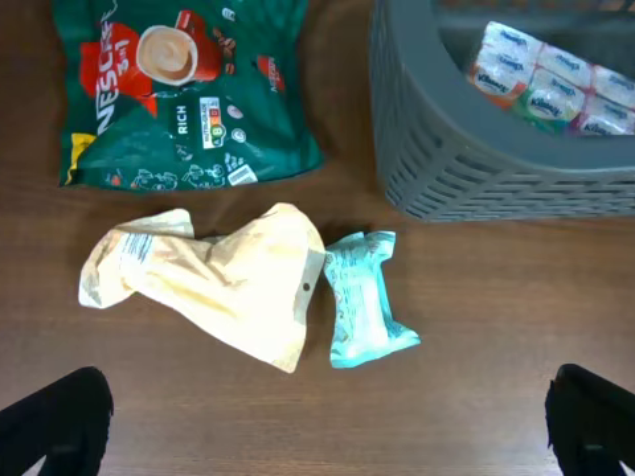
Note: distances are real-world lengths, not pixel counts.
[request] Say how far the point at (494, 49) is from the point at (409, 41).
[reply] 26.3 centimetres
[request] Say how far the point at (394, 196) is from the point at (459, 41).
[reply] 21.0 centimetres
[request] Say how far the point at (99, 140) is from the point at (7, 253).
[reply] 14.9 centimetres
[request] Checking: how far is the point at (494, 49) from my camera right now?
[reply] 36.8 centimetres
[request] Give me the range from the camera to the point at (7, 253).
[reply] 41.7 centimetres
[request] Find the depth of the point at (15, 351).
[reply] 40.0 centimetres
